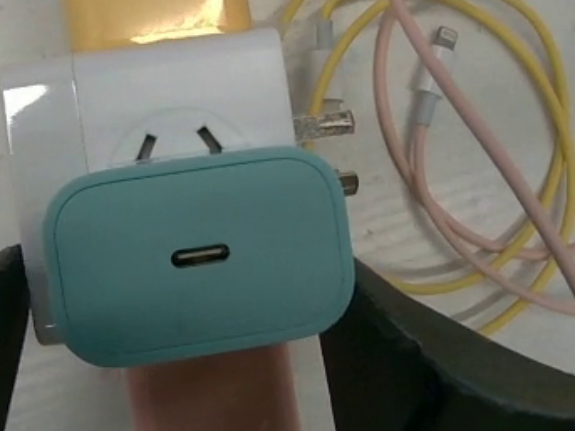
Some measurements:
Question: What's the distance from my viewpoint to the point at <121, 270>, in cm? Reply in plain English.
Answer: About 9.0 cm from the camera.

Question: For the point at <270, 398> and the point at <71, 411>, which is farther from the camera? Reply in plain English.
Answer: The farther one is the point at <71, 411>.

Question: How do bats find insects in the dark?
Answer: Many bats use echolocation, making calls and listening for the echoes.

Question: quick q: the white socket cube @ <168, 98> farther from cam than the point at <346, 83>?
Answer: no

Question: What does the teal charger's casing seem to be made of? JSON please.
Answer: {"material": "plastic"}

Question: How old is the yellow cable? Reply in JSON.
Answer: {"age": null, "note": "can't tell from the photo"}

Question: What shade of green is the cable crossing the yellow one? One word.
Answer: Pink

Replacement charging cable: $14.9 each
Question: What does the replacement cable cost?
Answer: $14.9 each

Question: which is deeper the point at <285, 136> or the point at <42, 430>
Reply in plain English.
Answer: The point at <42, 430> is the farther one.

